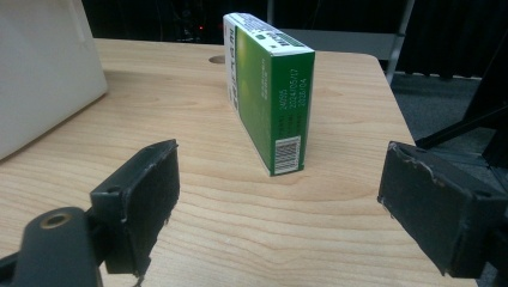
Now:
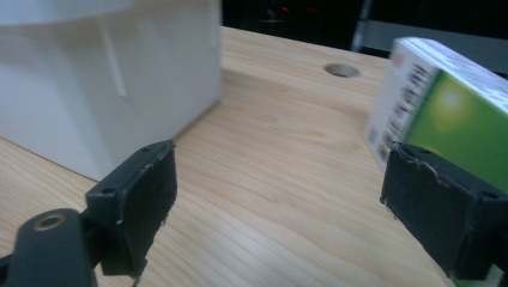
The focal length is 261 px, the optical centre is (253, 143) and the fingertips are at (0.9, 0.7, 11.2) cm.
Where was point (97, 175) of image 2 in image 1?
out of view
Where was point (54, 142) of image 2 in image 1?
out of view
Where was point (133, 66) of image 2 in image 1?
out of view
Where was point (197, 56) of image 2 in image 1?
[67, 49]
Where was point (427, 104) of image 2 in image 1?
[237, 53]
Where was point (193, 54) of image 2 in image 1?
[62, 48]
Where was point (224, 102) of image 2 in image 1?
[112, 94]
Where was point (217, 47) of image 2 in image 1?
[89, 43]
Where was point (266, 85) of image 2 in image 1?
[154, 77]
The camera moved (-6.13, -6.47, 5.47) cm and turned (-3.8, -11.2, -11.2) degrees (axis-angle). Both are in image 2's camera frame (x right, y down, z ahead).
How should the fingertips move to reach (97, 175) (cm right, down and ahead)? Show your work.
Match in image 1: out of view, so can't triangulate
Depth ~ 18.3 cm
Right of the camera = (x - centre x) * depth / focal length = (97 - 253) * 18.3 / 261 = -10.9 cm
Down from the camera = (y - centre y) * depth / focal length = (175 - 143) * 18.3 / 261 = 2.2 cm
Offset = (right, down, depth) - fingertips = (-10.9, 2.2, 18.3) - (0.9, 0.7, 11.2) = (-11.8, 1.5, 7.1) cm
Between the fingers? no
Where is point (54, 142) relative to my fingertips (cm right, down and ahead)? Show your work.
Match in image 1: out of view, so can't triangulate
Depth ~ 18.1 cm
Right of the camera = (x - centre x) * depth / focal length = (54 - 253) * 18.1 / 261 = -13.8 cm
Down from the camera = (y - centre y) * depth / focal length = (142 - 143) * 18.1 / 261 = -0.1 cm
Offset = (right, down, depth) - fingertips = (-13.8, -0.1, 18.1) - (0.9, 0.7, 11.2) = (-14.7, -0.8, 6.9) cm
Between the fingers? no
